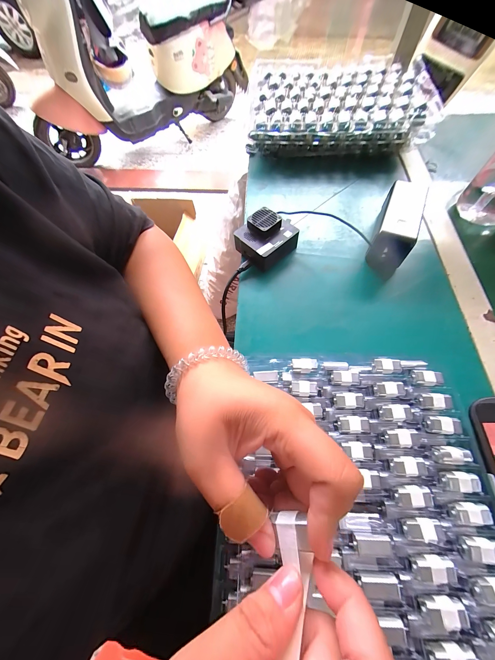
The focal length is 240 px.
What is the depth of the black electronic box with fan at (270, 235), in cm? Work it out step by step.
Opposite edges: (288, 220), (249, 262)
Actual size: about 8.8 cm
Apparent size = sqrt((288 - 249)^2 + (262 - 220)^2) = 57 px
Distance = focal length * actual size / apparent size = 240 * 8.8 / 57 = 37.1 cm
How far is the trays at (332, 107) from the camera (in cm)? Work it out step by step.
Opposite edges: (250, 115), (443, 106)
Actual size: about 41.8 cm
Apparent size = sqrt((443 - 250)^2 + (115 - 106)^2) = 193 px
Distance = focal length * actual size / apparent size = 240 * 41.8 / 193 = 52.0 cm
